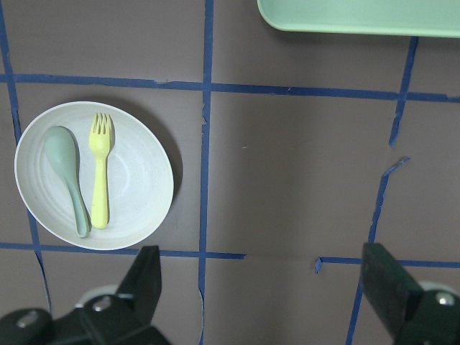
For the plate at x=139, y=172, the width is 0.198 metres.
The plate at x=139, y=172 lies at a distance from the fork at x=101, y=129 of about 0.073 metres.
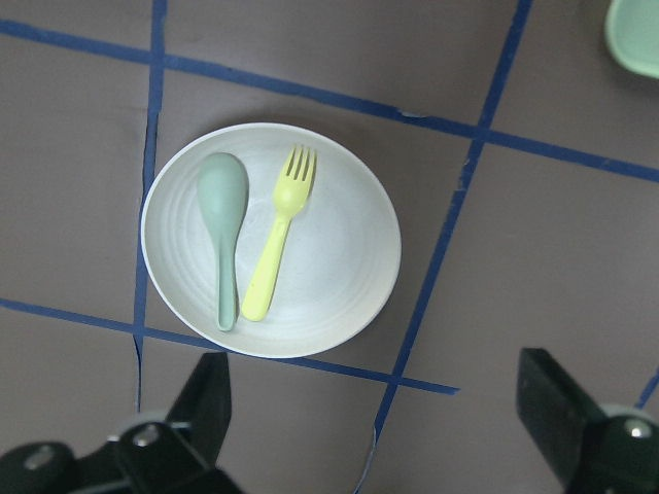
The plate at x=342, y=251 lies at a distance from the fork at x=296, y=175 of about 0.078 metres.
